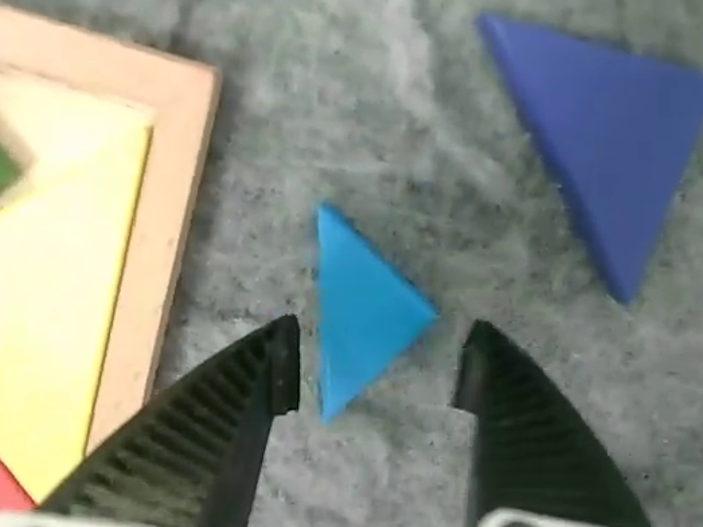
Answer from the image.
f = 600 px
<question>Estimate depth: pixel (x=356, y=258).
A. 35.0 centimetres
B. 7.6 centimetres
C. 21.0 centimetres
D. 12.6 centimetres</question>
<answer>D.</answer>
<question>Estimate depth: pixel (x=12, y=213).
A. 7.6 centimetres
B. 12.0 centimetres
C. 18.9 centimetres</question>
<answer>B.</answer>
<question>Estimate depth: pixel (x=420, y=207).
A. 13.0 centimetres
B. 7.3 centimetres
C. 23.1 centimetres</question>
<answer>A.</answer>
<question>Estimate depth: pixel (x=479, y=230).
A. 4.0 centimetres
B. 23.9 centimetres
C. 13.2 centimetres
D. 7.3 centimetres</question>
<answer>C.</answer>
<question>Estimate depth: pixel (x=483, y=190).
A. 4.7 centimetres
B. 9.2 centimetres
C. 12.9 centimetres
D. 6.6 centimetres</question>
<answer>C.</answer>
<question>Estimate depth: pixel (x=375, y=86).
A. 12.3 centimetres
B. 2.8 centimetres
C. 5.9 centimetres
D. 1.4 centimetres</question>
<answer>A.</answer>
